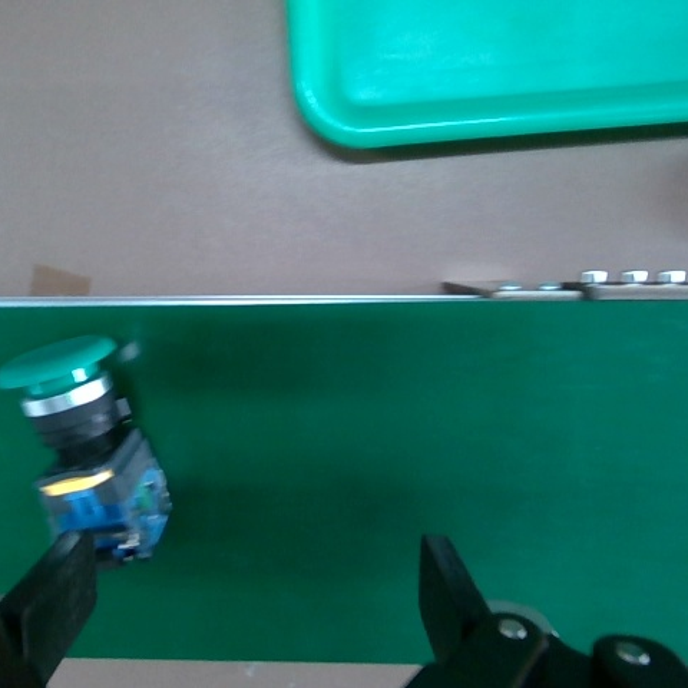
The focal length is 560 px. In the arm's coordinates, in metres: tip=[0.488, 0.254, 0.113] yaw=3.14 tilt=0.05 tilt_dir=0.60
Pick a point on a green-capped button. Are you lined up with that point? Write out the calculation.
Green-capped button: at (48, 371)
Going straight down, the gripper lands at: (275, 483)
Offset right in the picture ≈ -0.072 m
Offset up in the picture ≈ 0.049 m
Picture right, in the arm's axes = (cos(yaw), sin(yaw)) = (cos(3.14), sin(3.14)) = (-1.000, 0.002)
Picture up, in the arm's axes = (-sin(yaw), cos(yaw)) = (-0.002, -1.000)
Move = offset right * picture right + offset up * picture up = -0.072 * (-1.000, 0.002) + 0.049 * (-0.002, -1.000) = (0.072, -0.049) m
New position = tip + move = (0.488, 0.254) + (0.072, -0.049) = (0.560, 0.205) m
Distance to move = sqrt(0.072^2 + (-0.049)^2) = 0.087 m
Lined up (within 0.02 m)? 0.087 >= 0.02, so no
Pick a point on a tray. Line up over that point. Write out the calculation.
Tray: at (389, 72)
Going straight down, the gripper lands at: (275, 483)
Offset right in the picture ≈ 0.050 m
Offset up in the picture ≈ 0.169 m
Picture right, in the arm's axes = (cos(yaw), sin(yaw)) = (cos(3.14), sin(3.14)) = (-1.000, 0.002)
Picture up, in the arm's axes = (-sin(yaw), cos(yaw)) = (-0.002, -1.000)
Move = offset right * picture right + offset up * picture up = 0.050 * (-1.000, 0.002) + 0.169 * (-0.002, -1.000) = (-0.050, -0.169) m
New position = tip + move = (0.488, 0.254) + (-0.050, -0.169) = (0.438, 0.085) m
Distance to move = sqrt((-0.050)^2 + (-0.169)^2) = 0.176 m
Lined up before moving (within 0.02 m)? 0.176 >= 0.02, so no
